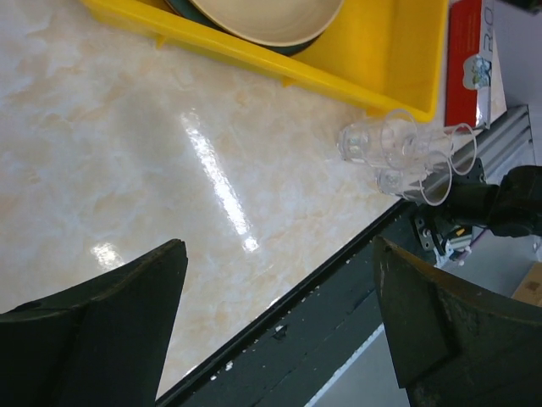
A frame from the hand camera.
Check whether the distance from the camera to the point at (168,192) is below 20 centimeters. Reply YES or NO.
NO
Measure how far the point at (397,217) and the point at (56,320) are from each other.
about 45.3 centimeters
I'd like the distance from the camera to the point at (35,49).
about 23.2 centimeters
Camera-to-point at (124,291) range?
about 9.1 centimeters
